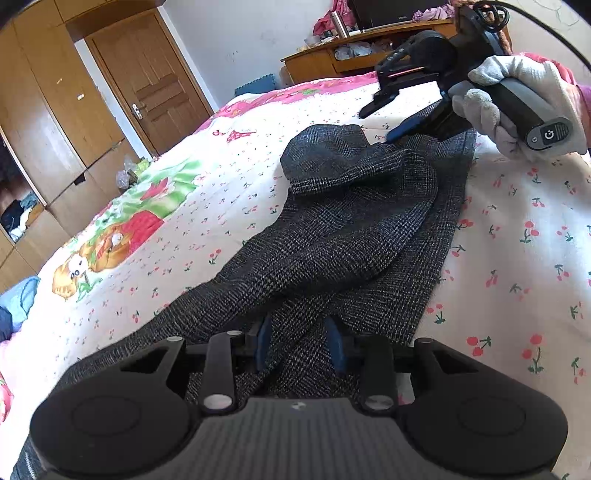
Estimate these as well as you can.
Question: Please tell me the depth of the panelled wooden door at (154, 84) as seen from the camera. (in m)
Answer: 2.25

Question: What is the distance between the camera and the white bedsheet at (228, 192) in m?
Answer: 0.42

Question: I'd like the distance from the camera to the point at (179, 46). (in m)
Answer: 2.30

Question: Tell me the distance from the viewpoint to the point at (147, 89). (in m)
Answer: 2.21

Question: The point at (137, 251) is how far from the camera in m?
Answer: 0.44

